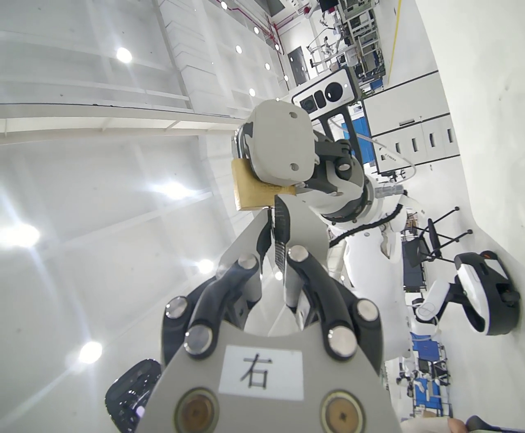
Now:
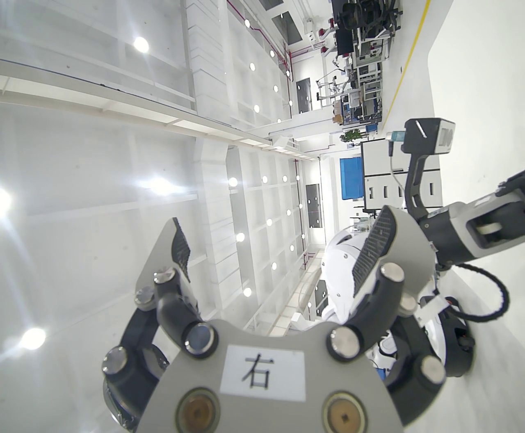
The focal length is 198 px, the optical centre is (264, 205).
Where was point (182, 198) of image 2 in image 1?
[198, 198]
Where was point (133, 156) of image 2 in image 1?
[141, 167]
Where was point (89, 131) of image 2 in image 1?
[95, 153]
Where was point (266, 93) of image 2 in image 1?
[259, 73]
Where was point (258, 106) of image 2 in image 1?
[253, 89]
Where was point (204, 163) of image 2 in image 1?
[210, 160]
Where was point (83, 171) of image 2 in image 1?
[99, 192]
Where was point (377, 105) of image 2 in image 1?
[378, 58]
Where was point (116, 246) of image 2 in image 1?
[145, 255]
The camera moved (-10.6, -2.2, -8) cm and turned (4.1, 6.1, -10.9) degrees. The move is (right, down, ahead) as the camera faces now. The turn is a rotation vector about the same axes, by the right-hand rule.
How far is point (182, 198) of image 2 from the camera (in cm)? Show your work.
Same point in image 1: (198, 198)
Lens distortion: small
Corrected for the turn = (198, 198) rotated by (-4.1, -6.1, 10.9) degrees = (175, 197)
Parallax in x = 175 - 182 = -7 px, too small to triangulate
Estimated depth ≈ 360.3 cm
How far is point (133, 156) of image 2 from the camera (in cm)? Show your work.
Same point in image 1: (141, 167)
Lens distortion: too large to triangulate
Estimated depth ≈ 295.7 cm
